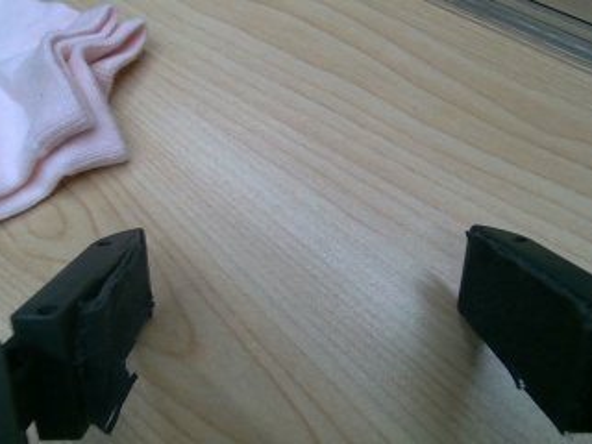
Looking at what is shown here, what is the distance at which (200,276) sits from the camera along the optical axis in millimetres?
105

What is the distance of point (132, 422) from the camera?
0.087 m

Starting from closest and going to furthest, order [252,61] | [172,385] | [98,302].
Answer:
[98,302], [172,385], [252,61]

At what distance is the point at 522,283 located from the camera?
0.242ft

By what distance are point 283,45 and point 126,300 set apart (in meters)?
0.115

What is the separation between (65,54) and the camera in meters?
0.125

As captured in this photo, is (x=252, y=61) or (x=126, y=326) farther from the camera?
(x=252, y=61)

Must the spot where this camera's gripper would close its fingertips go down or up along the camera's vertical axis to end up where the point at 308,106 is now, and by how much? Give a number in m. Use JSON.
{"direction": "up", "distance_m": 0.048}

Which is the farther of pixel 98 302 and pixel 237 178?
pixel 237 178

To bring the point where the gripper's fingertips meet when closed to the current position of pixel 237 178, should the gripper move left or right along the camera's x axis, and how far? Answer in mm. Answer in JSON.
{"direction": "left", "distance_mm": 19}

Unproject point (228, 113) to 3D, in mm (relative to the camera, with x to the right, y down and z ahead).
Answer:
(-23, -36, 133)

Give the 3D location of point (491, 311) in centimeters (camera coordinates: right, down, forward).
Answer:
(3.9, 1.8, 8.2)

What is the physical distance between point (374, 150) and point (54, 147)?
3.79 inches

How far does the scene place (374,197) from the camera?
12.0 cm

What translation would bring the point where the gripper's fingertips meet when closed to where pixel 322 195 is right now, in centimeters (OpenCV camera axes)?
(0.6, -1.6, 0.7)

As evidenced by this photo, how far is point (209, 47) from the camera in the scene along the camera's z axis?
0.149 m

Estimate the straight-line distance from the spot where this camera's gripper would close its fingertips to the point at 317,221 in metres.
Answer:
0.010

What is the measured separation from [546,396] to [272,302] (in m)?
0.059

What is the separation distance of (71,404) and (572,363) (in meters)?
0.077

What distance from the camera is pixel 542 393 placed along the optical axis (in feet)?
0.230

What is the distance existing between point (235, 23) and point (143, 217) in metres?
0.091

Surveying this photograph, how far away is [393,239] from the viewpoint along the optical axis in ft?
0.373

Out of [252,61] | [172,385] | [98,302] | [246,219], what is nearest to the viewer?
[98,302]

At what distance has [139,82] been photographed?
138 mm

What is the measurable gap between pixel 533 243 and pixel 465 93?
79mm

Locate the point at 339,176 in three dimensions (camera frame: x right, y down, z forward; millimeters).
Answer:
(13, -14, 123)

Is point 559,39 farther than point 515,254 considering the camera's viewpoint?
Yes
